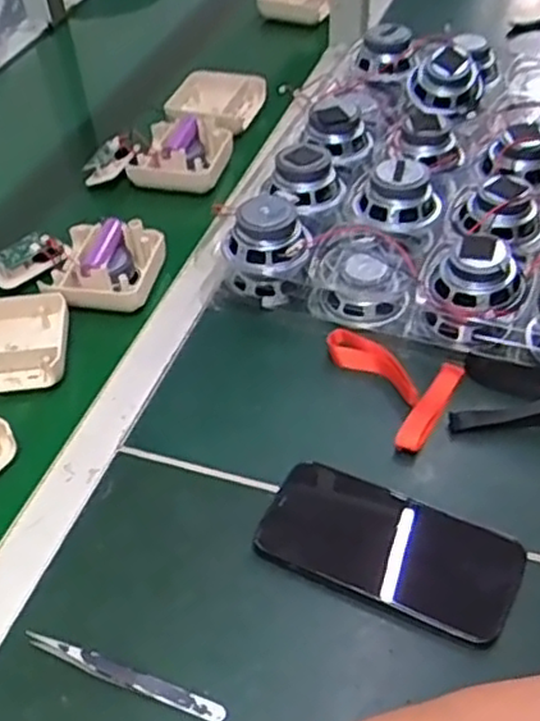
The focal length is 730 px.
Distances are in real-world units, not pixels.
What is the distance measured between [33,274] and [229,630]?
0.397m

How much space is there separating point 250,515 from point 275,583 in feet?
0.174

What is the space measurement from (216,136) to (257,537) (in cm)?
48.1

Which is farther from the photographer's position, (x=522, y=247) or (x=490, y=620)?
(x=522, y=247)

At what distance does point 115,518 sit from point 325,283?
0.261 meters

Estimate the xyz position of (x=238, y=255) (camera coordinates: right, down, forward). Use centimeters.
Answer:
(-2.6, -8.1, 61.8)

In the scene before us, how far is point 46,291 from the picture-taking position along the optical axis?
63.2cm

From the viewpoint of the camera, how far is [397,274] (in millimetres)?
604

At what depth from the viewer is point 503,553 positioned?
1.461ft

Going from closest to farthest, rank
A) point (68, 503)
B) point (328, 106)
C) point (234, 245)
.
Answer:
point (68, 503) → point (234, 245) → point (328, 106)

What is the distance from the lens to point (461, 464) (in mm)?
504

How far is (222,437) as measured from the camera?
1.765 feet

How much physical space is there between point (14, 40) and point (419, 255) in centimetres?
73.3

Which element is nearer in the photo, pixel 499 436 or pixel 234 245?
pixel 499 436

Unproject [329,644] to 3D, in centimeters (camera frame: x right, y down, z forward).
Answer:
(3.6, 17.0, 41.5)

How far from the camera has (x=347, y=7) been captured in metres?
0.955

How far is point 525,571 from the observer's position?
44.4 cm

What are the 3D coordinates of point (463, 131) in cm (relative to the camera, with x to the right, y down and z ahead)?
(18.6, -21.3, 75.9)

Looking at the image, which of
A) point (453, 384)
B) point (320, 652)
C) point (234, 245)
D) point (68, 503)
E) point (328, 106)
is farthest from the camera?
point (328, 106)

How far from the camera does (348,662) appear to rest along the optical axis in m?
0.408

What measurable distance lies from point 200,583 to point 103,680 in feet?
0.277

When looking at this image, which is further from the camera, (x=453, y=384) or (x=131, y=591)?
(x=453, y=384)

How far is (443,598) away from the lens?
1.367 ft
